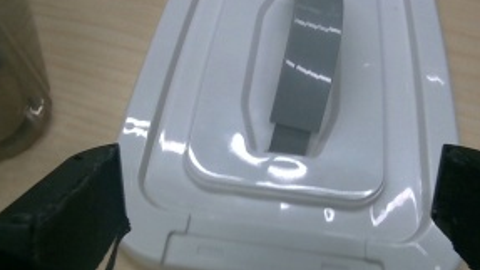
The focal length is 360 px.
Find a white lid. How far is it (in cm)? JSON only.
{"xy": [310, 223], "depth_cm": 16.8}
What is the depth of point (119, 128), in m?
0.20
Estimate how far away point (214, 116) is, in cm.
20.0
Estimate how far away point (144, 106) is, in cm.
19.8
